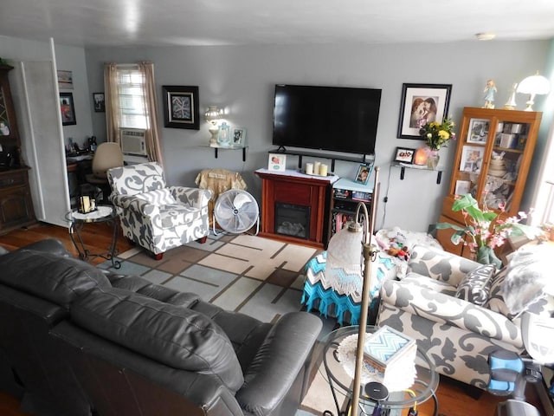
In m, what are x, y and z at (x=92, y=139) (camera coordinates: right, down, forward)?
(-2.86, -1.07, 5.66)

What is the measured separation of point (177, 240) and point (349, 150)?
2163 mm

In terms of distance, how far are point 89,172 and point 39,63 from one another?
1619mm

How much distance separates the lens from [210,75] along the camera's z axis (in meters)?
4.77

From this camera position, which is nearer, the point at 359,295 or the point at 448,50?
the point at 359,295

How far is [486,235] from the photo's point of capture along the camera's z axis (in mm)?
2723

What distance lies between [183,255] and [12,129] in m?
2.68

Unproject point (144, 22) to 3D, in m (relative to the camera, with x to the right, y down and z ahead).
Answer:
(-1.14, -1.59, 3.14)

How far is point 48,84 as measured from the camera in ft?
13.2

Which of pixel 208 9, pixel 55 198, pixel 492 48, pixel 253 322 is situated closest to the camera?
pixel 253 322

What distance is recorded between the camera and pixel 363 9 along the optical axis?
96.1 inches

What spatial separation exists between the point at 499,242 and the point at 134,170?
3666 mm

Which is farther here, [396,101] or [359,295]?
[396,101]

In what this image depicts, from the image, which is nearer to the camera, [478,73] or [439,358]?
[439,358]

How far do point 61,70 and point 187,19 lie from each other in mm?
3289

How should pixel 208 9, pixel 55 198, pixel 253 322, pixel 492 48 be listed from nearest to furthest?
pixel 253 322 → pixel 208 9 → pixel 492 48 → pixel 55 198

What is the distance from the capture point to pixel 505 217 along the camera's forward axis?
349cm

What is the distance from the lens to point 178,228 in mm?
3922

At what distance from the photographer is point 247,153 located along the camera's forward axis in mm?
4844

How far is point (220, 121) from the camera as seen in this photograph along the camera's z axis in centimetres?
487

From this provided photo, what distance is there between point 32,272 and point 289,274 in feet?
7.88

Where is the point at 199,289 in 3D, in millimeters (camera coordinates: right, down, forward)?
(-698, 729, 3287)

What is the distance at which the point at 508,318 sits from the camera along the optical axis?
2021 millimetres
